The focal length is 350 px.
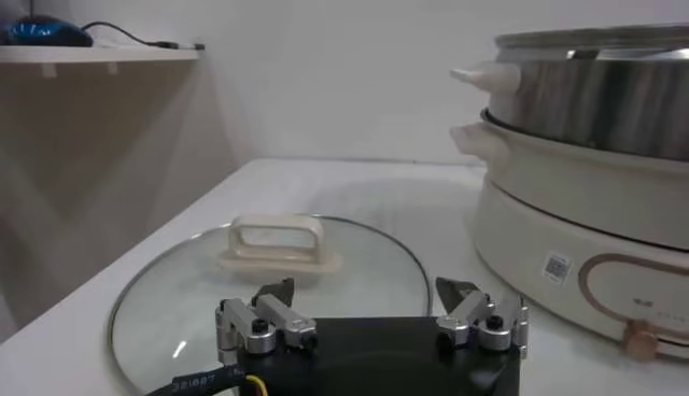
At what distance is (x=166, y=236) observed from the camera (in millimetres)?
437

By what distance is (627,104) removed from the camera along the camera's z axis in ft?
0.711

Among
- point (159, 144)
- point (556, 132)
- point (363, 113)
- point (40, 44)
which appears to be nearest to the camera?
point (556, 132)

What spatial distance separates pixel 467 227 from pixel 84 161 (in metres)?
0.832

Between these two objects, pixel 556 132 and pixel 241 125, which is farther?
pixel 241 125

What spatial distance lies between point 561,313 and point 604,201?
100 mm

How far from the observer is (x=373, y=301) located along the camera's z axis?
319 millimetres

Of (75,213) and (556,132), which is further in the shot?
(75,213)

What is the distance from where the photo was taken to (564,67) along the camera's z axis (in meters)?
0.243

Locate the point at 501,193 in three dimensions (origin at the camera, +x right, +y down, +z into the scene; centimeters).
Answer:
(14.2, -0.8, 32.8)

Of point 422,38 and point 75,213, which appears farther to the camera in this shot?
point 75,213

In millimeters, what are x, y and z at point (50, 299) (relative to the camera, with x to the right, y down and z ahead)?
(-833, 275, 979)

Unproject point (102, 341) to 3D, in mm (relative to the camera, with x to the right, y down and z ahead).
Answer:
(-192, 110, 275)

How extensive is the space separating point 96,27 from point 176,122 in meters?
0.203

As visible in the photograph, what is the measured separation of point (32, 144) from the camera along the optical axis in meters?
0.789

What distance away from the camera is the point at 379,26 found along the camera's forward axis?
0.624 meters

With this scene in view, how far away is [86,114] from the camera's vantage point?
747 millimetres

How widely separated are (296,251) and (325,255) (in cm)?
2.8

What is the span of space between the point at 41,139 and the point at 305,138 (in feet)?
1.967

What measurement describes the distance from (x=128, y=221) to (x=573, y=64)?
0.922m

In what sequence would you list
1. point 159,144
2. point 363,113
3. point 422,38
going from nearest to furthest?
point 422,38
point 363,113
point 159,144

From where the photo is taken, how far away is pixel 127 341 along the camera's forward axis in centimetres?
27.1

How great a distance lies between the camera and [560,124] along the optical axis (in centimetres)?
25.2
